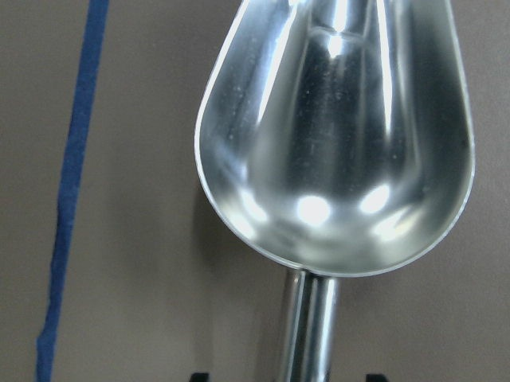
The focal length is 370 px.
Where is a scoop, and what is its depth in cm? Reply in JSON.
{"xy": [335, 143], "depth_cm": 16.0}
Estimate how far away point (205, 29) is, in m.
0.18
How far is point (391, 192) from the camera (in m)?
0.15
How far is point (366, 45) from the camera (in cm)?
16.7
